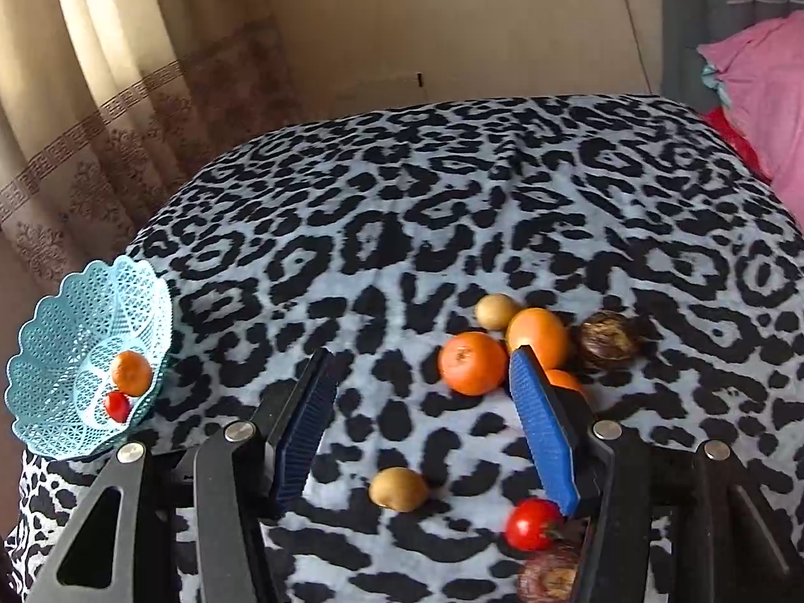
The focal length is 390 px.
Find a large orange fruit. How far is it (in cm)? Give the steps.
Location: (470, 361)
Endpoints: (472, 331), (472, 395)
Size in the image = 395 - 331 = 64 px
Real size: about 3.8 cm
Depth = focal length * real size / size in the image = 390 * 3.8 / 64 = 23.2 cm
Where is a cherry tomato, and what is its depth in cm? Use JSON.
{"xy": [530, 530], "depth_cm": 14.7}
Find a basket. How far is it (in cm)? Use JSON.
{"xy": [104, 310], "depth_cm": 30.6}
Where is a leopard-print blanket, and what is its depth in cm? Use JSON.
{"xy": [357, 235], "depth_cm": 35.1}
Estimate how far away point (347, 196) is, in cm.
40.1
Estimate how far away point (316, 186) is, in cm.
43.2
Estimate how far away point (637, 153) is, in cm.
38.0
